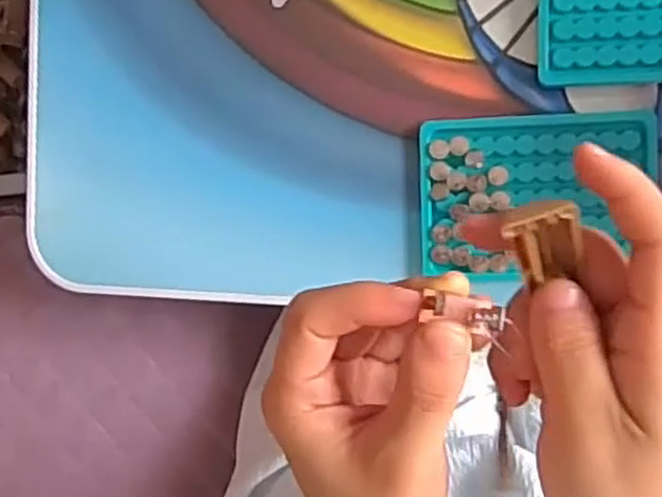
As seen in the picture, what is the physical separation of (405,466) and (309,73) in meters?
0.301

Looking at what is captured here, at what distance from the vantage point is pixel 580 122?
0.452m

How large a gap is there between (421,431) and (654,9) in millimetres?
314

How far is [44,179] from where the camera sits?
0.493m

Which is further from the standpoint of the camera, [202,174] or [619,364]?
[202,174]

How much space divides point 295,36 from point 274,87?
1.32 inches

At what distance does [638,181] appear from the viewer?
231 mm

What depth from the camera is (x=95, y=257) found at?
49.6cm

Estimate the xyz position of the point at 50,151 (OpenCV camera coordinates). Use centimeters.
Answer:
(-18.1, -6.3, 48.9)

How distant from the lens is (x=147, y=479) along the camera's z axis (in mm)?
562

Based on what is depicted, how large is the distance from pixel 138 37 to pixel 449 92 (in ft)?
0.643

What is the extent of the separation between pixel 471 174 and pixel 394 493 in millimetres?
253

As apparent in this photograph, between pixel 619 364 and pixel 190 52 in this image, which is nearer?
pixel 619 364

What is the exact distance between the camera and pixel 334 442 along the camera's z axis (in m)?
0.248

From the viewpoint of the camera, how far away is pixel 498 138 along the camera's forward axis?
456 mm

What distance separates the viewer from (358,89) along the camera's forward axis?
0.478 meters

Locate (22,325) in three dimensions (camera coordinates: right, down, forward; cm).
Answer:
(-23.4, 5.8, 57.3)

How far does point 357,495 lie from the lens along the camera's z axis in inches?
9.68

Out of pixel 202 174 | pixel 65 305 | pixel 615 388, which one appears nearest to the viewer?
pixel 615 388

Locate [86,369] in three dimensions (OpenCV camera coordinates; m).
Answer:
(-0.183, 0.090, 0.566)

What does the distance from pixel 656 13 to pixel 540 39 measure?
63 mm

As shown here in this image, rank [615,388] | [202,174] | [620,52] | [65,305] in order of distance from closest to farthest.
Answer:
[615,388], [620,52], [202,174], [65,305]

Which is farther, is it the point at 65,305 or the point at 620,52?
the point at 65,305
